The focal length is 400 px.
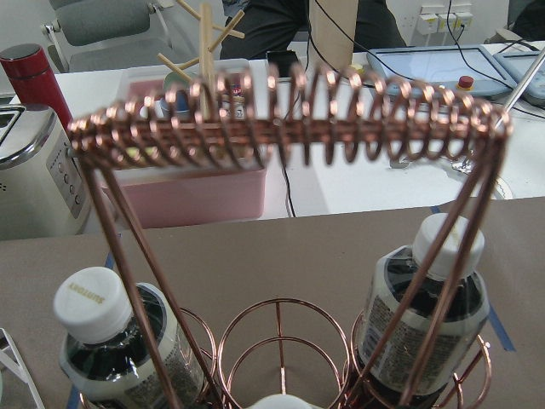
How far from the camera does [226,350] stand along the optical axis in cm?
37.8

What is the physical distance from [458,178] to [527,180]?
0.118m

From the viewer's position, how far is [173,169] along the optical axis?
565 mm

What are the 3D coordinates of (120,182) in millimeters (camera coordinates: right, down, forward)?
(-212, -33, 551)

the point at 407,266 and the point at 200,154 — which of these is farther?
the point at 407,266

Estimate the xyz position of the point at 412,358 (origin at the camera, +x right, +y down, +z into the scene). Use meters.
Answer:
(0.077, 0.083, 0.217)

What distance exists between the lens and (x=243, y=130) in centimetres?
8.3

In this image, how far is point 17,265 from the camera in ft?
1.502

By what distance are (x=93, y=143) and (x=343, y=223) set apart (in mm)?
428

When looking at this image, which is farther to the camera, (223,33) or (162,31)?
(162,31)

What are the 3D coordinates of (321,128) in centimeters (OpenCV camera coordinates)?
(1.0, -1.6, 8.2)

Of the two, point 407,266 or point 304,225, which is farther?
point 304,225

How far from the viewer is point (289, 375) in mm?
360

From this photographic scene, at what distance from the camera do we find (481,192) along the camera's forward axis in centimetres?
8.8

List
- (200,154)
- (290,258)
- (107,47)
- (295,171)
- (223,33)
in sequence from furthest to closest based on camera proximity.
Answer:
(107,47) → (295,171) → (223,33) → (290,258) → (200,154)

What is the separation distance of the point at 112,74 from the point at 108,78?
0.075 feet

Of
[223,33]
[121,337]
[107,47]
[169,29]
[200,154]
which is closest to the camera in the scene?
[200,154]

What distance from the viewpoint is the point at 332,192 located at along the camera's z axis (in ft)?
2.240

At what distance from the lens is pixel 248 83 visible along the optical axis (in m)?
0.079

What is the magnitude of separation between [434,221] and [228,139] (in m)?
0.148

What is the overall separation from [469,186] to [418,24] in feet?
8.274

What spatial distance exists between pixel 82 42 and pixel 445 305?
2.234 metres

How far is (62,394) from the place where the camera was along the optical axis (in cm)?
35.3
